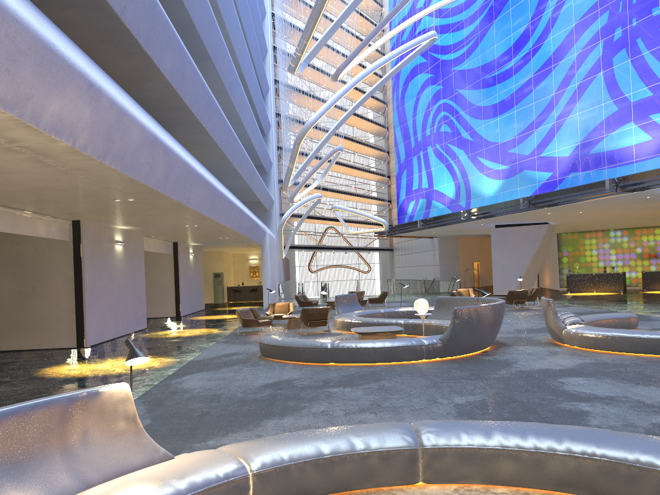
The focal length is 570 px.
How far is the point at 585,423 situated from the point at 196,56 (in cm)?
1731

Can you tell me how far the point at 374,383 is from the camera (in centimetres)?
884

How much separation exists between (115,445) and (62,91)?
169 inches

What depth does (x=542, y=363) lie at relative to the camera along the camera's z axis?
9.93 meters

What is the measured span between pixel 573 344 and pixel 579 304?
13216mm

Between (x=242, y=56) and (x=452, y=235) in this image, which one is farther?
(x=452, y=235)

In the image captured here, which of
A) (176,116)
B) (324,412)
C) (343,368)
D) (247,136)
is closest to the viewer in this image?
(324,412)

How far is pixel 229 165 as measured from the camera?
2560 centimetres

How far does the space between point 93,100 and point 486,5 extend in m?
28.3

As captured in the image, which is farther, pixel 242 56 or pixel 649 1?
pixel 242 56

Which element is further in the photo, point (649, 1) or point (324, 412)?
point (649, 1)

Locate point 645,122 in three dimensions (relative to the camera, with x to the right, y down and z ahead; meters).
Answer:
(11.70, -5.37, 21.18)

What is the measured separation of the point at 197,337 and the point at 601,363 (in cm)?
1114

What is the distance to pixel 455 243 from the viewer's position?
151ft

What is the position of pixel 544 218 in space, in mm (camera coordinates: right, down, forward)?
(11270, -2569, 30041)

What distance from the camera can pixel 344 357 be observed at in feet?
34.6

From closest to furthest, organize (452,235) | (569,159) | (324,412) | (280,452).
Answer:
(280,452), (324,412), (569,159), (452,235)

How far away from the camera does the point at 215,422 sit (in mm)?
6847

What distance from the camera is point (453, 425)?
4.75 m

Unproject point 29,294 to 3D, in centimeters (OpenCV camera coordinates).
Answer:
(-806, 73, 1532)

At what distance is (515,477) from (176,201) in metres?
10.0

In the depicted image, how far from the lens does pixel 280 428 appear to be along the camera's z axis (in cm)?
644

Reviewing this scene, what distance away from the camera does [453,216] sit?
3129 cm
